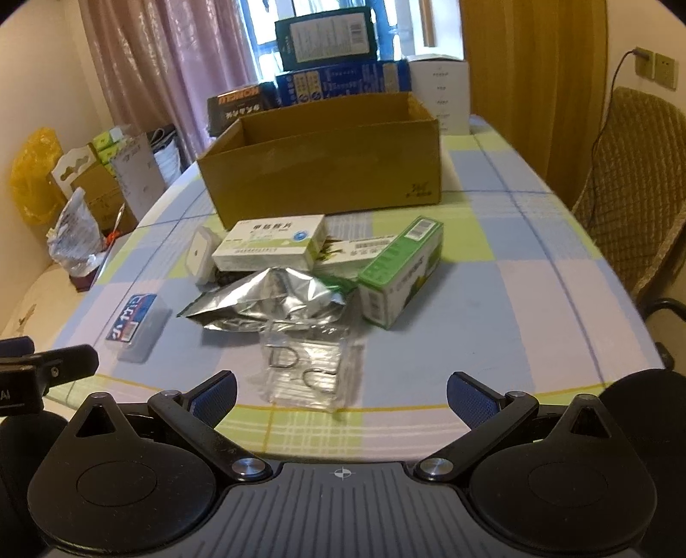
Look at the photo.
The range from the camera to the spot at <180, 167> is 1572 mm.
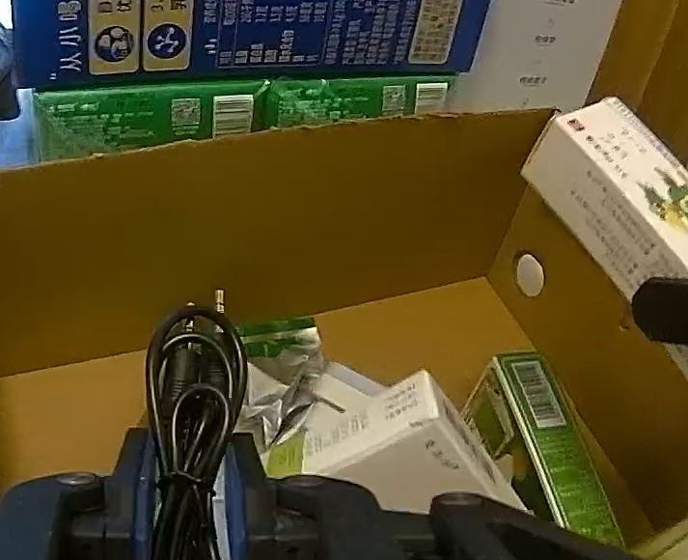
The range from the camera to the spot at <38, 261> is 299 mm.
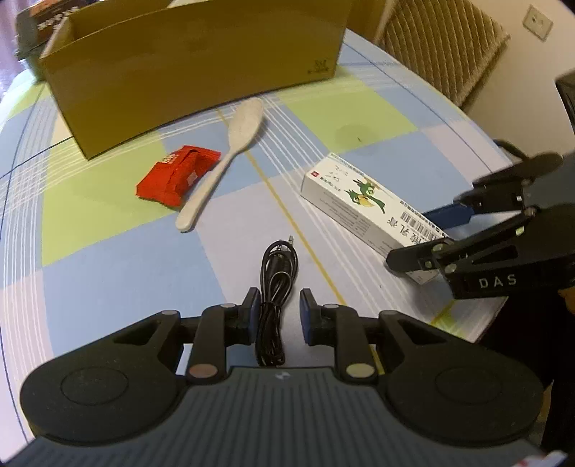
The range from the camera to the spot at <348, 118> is 305 mm.
